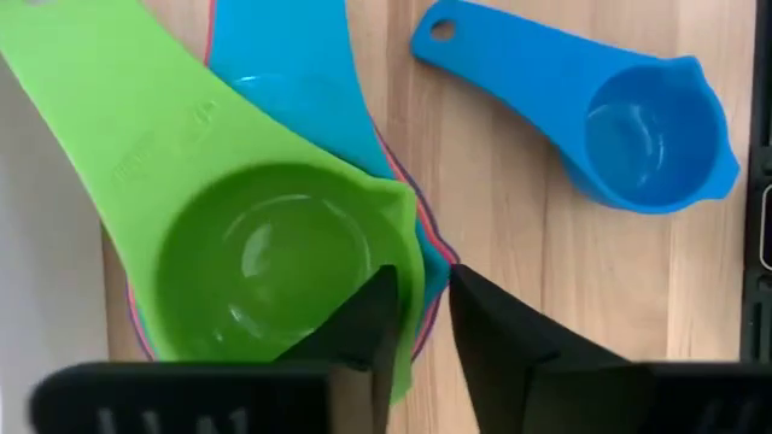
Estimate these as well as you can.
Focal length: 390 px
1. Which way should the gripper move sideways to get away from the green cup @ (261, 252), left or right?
right
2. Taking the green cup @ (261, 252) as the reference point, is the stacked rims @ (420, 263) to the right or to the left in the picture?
right
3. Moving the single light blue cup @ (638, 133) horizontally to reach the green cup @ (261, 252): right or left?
left
